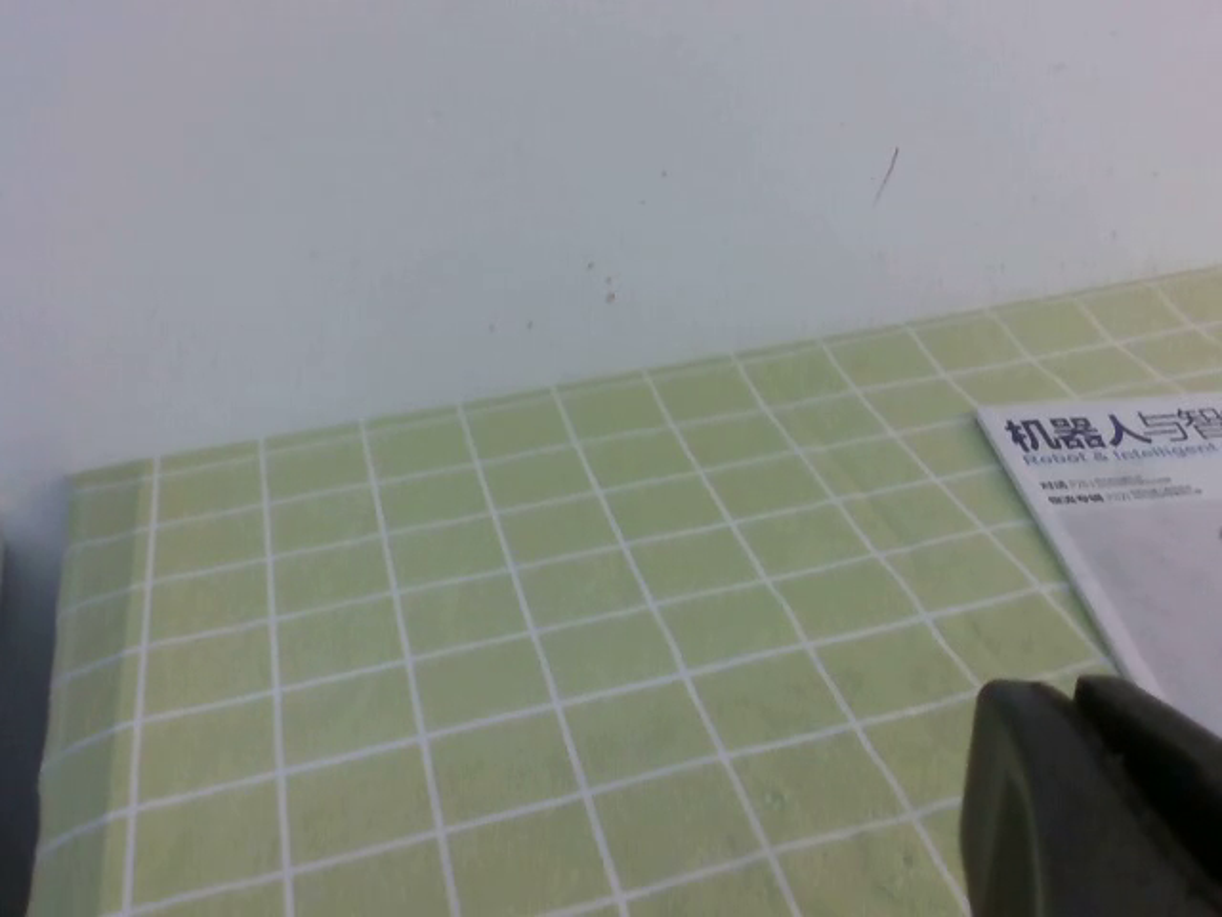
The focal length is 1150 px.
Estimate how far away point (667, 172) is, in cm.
59.7
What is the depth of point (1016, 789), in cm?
9.4
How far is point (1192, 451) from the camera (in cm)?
59.7
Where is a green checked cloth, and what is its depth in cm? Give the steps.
Pixel: (642, 640)
Edges: (42, 775), (1070, 594)
Size in the image = √((1070 - 42)² + (775 - 594)²) = 1044 px
True size ≈ 42.2 cm
Distance = focal length · true size / size in the image = 1150 · 42.2 / 1044 = 46.5 cm
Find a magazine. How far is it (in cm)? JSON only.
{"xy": [1117, 478], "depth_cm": 57.8}
